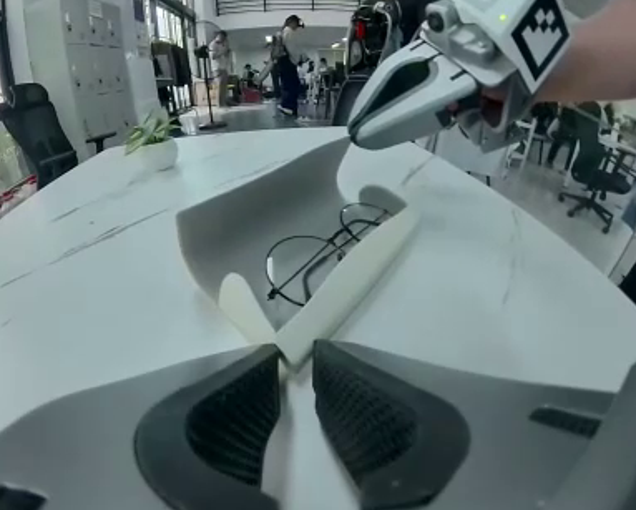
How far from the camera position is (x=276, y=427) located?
9.3cm

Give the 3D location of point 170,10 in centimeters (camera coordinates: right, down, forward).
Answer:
(-269.3, -453.0, 288.2)

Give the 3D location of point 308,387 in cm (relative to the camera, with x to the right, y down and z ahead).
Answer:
(-0.4, 5.7, 10.3)

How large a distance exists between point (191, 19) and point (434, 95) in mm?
5863

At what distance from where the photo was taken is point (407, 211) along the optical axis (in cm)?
19.9

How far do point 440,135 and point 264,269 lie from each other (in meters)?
1.969

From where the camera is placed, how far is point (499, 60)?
0.124 metres

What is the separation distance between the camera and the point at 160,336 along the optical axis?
0.119 metres

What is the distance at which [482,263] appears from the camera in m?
0.173

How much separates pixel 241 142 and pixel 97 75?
2257 mm

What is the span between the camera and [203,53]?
243.4 centimetres

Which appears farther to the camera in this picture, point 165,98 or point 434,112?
point 165,98

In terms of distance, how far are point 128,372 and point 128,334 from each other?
2.5 centimetres

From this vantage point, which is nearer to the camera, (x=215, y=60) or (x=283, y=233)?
(x=283, y=233)

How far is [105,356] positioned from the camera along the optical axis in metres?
0.104

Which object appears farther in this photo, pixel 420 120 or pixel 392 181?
pixel 392 181

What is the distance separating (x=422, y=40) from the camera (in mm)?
169

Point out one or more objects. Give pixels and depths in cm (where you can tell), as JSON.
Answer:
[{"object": "lid", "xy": [364, 268], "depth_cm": 15.3}, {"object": "glasses", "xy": [324, 253]}]
